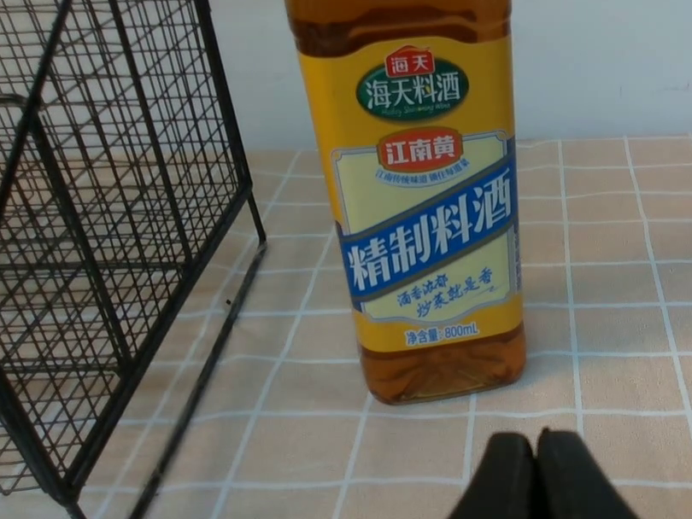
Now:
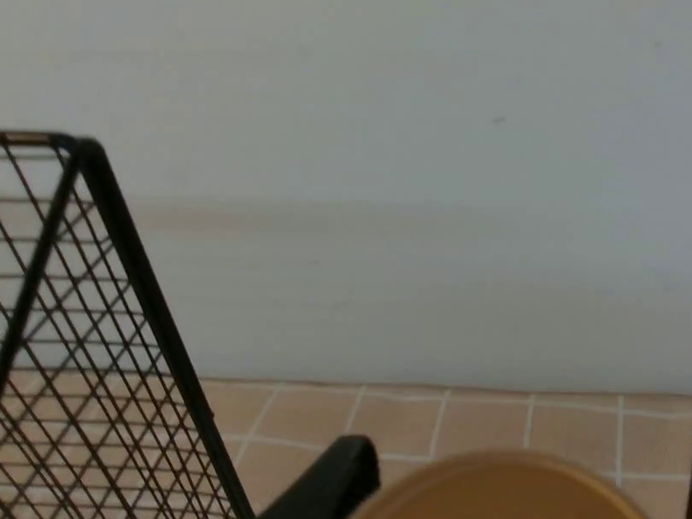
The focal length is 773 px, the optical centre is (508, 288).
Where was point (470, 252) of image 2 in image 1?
hidden
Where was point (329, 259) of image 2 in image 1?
[266, 36]
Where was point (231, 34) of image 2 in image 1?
out of view
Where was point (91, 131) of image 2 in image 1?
out of view
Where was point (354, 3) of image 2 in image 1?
out of view
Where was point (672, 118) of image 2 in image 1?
out of view
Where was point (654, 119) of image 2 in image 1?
out of view
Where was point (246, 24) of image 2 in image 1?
out of view
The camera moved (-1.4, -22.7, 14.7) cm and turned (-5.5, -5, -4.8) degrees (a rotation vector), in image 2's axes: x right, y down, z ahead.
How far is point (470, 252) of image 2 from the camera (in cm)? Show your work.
Same point in image 1: hidden, so can't triangulate
Estimated depth ≈ 38.2 cm
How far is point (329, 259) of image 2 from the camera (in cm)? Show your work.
Same point in image 1: (266, 36)
Lens distortion: small
Corrected for the turn = (266, 36) rotated by (5.5, 5, 4.8) degrees = (356, -59)
Parallax in y = -59 - 259 = -318 px
Pixels from centre = -59 - 288 = -347 px
Depth = (focal length × move down - pixels from centre × move ahead) / parallax = (773 × (-22.7) - (-347) × 14.7) / (-318) = (-17547.1 - (-5100.9)) / (-318) = -12446.2 / (-318) = 39.1 cm
